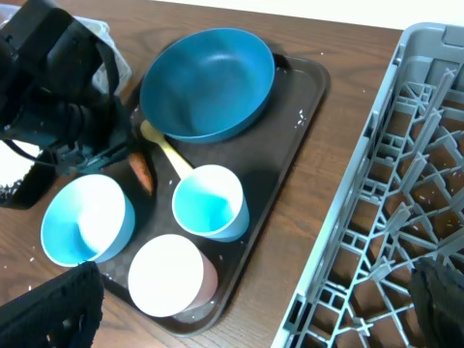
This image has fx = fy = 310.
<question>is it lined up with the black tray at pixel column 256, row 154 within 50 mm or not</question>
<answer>No</answer>
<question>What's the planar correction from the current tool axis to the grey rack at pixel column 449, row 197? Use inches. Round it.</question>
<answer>Right: 9 in, down: 4 in</answer>
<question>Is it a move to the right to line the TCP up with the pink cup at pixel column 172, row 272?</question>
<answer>No</answer>
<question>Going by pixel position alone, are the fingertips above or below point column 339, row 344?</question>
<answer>Above</answer>
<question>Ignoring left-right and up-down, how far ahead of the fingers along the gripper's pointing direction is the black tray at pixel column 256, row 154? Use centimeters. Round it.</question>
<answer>33 cm</answer>
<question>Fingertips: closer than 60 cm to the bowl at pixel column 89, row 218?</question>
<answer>Yes</answer>
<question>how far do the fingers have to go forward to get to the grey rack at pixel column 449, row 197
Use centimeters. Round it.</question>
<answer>23 cm</answer>
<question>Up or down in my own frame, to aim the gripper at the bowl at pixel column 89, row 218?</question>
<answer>Down</answer>
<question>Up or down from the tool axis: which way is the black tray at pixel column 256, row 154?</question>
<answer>Down</answer>
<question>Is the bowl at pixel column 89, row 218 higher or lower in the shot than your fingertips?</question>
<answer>Higher</answer>
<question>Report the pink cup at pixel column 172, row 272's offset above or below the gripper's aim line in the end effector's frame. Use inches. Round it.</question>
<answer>Down: 6 in</answer>
